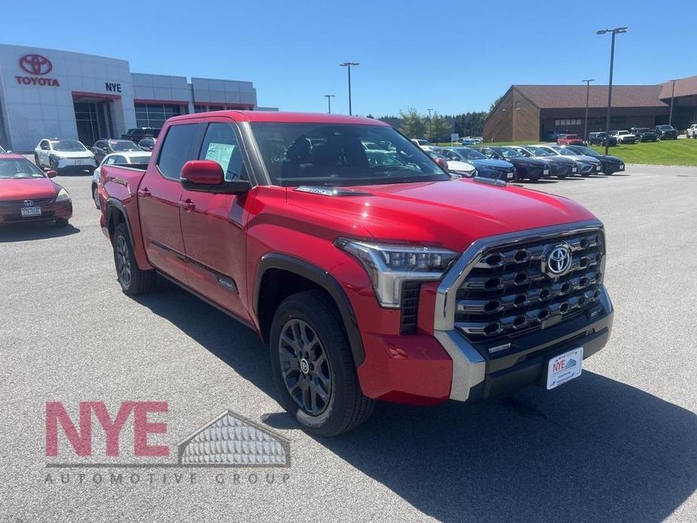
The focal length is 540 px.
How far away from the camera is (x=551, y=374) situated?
9.49ft

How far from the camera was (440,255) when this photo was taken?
8.64 feet

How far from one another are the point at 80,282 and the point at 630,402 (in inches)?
245

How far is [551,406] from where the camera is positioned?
368 cm

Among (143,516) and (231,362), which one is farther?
(231,362)

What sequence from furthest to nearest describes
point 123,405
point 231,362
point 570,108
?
point 570,108, point 231,362, point 123,405

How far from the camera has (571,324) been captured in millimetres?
3115

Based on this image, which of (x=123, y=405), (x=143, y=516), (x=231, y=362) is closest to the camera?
(x=143, y=516)

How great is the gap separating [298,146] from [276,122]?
0.33m

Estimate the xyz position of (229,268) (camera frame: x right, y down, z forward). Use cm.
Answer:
(-86, 5, 386)

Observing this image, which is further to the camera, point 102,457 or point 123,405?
point 123,405

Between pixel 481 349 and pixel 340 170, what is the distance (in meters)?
1.89

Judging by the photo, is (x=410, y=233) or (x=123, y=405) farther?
(x=123, y=405)

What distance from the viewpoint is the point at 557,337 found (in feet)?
9.70

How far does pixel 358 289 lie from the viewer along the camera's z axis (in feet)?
8.88

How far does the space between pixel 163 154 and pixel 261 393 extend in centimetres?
265

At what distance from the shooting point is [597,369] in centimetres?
425

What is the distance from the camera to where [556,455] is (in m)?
3.11

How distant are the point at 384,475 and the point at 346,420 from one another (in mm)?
357

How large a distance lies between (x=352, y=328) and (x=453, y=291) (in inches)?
22.4

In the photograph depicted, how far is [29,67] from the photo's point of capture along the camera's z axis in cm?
4212

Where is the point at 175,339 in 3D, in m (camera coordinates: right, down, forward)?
(-1.57, 0.71, 4.89)

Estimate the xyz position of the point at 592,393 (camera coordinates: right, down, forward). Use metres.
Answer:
(1.75, 0.95, 3.85)
